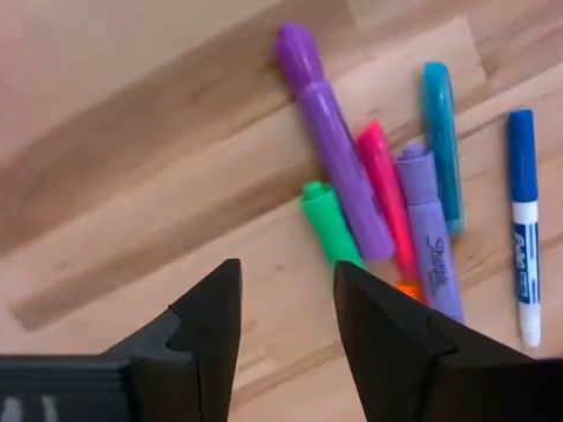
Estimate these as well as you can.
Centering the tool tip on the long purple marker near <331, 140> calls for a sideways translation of 2.3cm right.
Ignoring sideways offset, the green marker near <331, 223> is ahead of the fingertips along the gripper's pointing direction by 8.0cm.
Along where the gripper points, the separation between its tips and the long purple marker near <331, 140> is 8.5cm.
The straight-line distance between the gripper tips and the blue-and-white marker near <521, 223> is 16.2cm.
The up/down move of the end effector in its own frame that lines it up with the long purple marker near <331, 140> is 2.7cm up.
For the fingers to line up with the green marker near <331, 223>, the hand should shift 2.5cm right.
